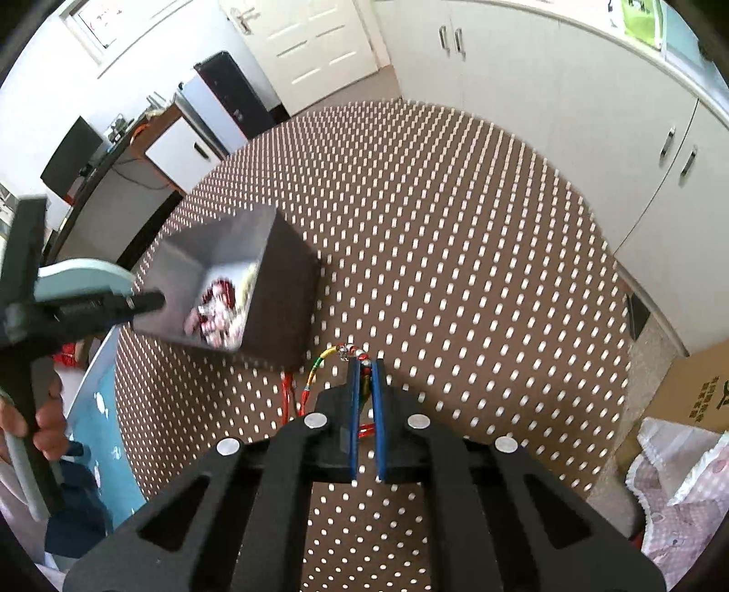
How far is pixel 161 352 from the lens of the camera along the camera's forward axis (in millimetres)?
236

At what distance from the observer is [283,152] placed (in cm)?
29.8

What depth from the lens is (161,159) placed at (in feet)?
3.124

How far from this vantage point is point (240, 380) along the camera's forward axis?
19.7 centimetres

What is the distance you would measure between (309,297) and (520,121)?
888 mm

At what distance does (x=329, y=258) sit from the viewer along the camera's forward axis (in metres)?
0.215

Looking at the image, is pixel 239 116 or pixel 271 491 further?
pixel 239 116

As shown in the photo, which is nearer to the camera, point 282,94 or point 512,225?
point 512,225

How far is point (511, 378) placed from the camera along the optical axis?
0.145 m

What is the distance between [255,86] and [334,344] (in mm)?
1946

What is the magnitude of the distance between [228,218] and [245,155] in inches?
8.41

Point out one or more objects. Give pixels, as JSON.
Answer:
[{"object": "multicoloured beaded cord", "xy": [366, 364]}]

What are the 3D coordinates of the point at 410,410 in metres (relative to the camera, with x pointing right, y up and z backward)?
(0.014, -0.036, -0.085)

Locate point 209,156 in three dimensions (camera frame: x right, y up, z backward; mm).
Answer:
(-776, 694, -1121)

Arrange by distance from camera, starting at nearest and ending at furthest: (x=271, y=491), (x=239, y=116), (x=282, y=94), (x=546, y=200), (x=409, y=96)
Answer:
1. (x=271, y=491)
2. (x=546, y=200)
3. (x=409, y=96)
4. (x=239, y=116)
5. (x=282, y=94)

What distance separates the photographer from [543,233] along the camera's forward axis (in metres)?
0.171

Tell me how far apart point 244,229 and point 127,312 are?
110mm

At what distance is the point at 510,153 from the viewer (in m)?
0.206
